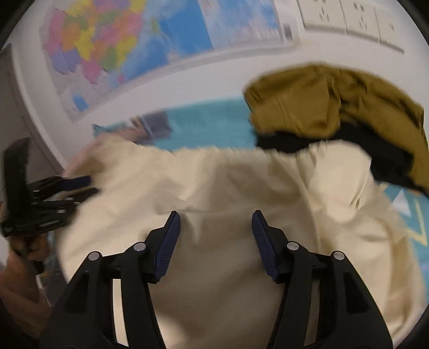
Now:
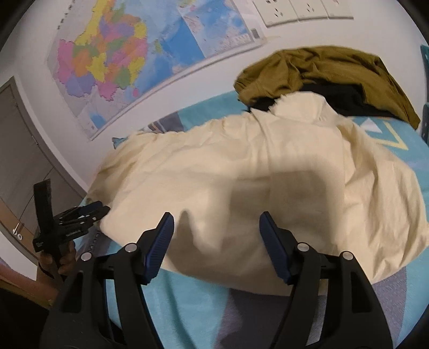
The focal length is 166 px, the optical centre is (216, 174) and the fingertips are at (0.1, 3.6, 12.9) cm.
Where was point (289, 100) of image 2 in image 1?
[330, 156]
